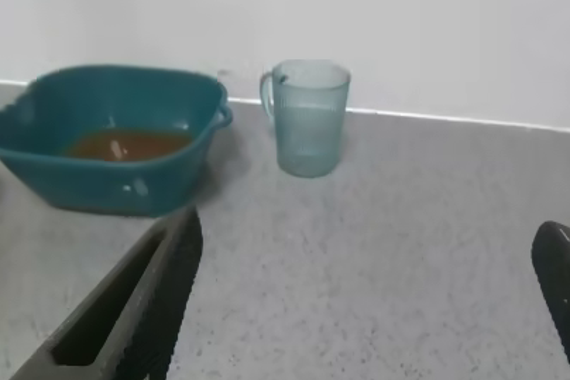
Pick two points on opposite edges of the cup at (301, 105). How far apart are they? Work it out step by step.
Real size: about 13.1 cm
Edge pixels: (292, 173), (308, 62)
Size in the image = sqrt((308 - 292)^2 + (173 - 62)^2) = 112 px
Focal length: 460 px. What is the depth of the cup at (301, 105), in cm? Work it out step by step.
Distance from the camera = focal length * real size / size in the image = 460 * 13.1 / 112 = 53.8 cm
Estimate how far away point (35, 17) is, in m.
0.61
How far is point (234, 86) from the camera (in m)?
0.66
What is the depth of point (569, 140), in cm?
65.8
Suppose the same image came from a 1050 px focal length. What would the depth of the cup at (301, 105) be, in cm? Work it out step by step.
Distance from the camera = focal length * real size / size in the image = 1050 * 13.1 / 112 = 122.8 cm
